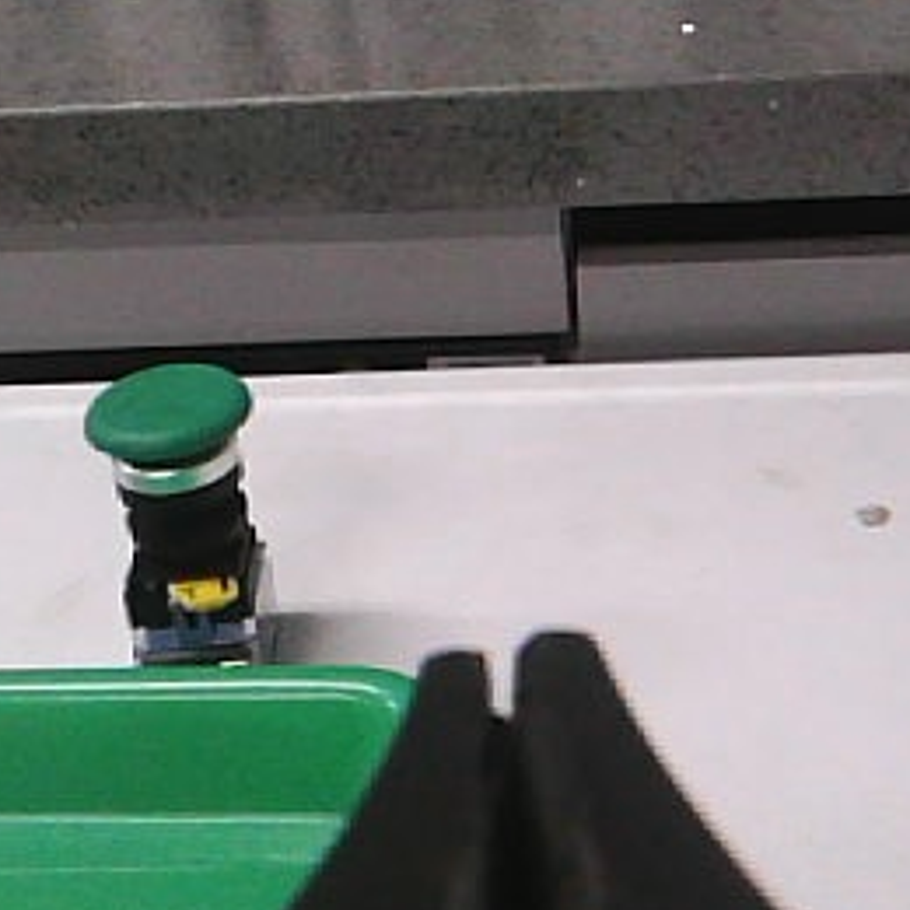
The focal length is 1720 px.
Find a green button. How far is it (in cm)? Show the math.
Location: (166, 414)
Edges: (89, 416), (246, 416)
Span in pixels = 246 − 89 = 157 px
True span ≈ 3.6 cm
Depth = focal length × true span / span in pixels = 1720 × 3.6 / 157 = 39.4 cm
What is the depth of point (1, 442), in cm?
54.4
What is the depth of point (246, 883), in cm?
36.3
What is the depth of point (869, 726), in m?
0.393
